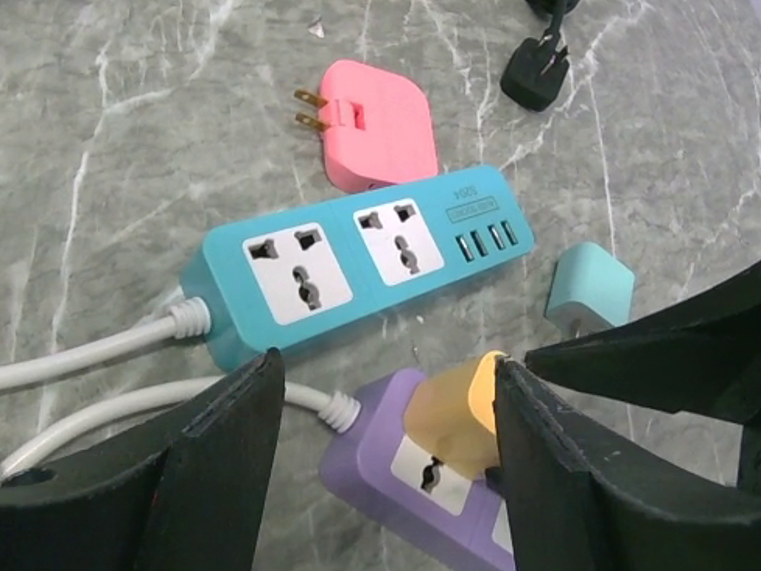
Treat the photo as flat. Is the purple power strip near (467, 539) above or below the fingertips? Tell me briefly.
The purple power strip near (467, 539) appears below the fingertips in the photo.

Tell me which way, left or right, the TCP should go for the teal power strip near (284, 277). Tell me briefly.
Easy: left.

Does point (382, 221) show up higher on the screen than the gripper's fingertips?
Yes.

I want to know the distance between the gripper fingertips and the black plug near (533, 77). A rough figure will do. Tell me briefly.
It measures 28 cm.

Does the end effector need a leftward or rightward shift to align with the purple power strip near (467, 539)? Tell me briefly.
Hmm, right.

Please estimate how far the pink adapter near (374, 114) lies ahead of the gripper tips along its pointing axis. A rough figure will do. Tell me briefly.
About 17 cm along the axis.

